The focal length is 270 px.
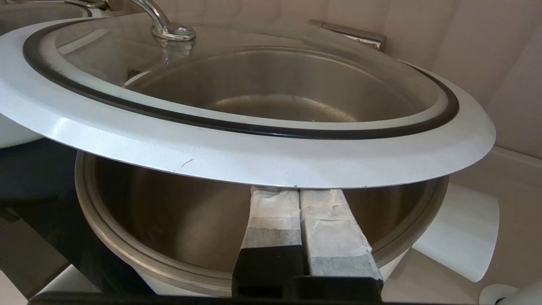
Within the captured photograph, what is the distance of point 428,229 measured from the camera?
0.623 ft

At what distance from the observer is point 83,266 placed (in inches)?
10.48

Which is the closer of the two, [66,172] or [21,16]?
[66,172]

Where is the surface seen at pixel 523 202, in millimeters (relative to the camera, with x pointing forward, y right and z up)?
(314, 293, -57)

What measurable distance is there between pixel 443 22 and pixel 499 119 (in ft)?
0.469

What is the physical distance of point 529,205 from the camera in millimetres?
311

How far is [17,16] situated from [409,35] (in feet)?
2.312

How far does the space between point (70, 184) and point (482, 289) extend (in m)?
0.475

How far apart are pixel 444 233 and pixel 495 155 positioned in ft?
0.821

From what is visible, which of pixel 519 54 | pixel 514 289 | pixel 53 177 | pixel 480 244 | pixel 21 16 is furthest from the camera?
pixel 21 16

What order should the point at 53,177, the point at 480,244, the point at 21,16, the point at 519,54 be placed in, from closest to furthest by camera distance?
the point at 480,244, the point at 519,54, the point at 53,177, the point at 21,16

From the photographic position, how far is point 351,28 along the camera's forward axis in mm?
372

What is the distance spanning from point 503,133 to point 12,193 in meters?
0.629

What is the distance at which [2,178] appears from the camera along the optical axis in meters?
0.357

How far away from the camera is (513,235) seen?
0.934ft

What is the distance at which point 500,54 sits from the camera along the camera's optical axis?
304mm

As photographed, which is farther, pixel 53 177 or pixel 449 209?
pixel 53 177

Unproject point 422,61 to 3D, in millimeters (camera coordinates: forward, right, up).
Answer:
(349, 193, 118)

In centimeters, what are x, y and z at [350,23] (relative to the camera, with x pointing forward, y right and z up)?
(36.9, 10.6, 17.7)

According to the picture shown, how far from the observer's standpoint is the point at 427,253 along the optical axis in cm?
19.7

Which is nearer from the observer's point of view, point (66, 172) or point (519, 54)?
point (519, 54)

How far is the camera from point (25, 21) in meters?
0.525

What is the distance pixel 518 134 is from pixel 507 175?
0.052 m
